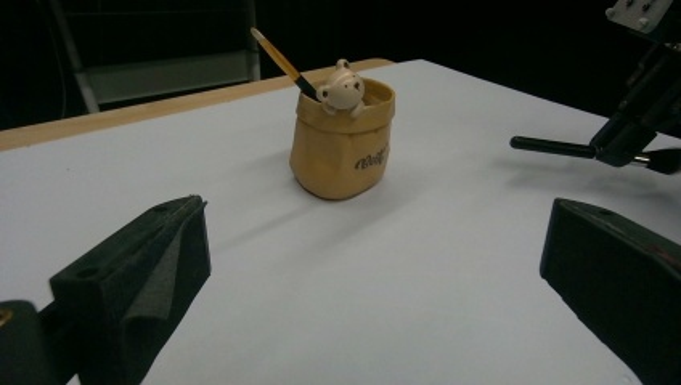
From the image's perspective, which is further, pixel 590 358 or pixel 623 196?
pixel 623 196

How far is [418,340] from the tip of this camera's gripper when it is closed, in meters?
0.109

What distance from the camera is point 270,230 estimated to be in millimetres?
251

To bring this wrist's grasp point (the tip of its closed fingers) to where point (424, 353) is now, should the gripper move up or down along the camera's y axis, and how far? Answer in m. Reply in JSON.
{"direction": "down", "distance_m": 0.077}

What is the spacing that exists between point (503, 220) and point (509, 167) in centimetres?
9.2

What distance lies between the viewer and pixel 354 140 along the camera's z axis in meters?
0.256

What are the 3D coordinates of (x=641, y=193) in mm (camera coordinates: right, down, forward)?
(284, 0, 328)

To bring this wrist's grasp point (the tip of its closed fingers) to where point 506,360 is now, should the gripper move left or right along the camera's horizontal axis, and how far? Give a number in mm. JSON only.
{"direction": "right", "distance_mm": 78}

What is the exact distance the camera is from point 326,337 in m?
0.186

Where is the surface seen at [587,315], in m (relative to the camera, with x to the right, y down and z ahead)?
(0.054, 0.027, 0.076)

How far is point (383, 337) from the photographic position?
189 mm

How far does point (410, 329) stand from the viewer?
0.193 m

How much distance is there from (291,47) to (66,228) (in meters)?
2.224

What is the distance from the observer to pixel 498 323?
20.1 centimetres

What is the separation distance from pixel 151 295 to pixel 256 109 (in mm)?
381

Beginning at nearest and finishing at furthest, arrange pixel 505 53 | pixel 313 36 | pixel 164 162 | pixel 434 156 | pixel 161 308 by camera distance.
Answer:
pixel 161 308
pixel 164 162
pixel 434 156
pixel 505 53
pixel 313 36

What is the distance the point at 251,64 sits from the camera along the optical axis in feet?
5.726

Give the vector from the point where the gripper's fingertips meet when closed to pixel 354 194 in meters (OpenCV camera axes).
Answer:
(0.001, -0.006, 0.173)

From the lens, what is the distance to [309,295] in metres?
0.207

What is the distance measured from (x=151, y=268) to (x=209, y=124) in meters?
0.345

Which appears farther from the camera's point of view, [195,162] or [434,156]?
[434,156]

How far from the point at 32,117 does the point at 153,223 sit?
5.723ft

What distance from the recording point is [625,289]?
67mm

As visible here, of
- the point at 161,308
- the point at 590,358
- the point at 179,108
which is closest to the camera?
the point at 161,308

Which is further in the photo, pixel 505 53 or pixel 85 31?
pixel 85 31

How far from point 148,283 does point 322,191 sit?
0.696 ft

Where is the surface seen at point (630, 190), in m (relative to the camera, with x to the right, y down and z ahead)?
(0.277, -0.003, 0.332)
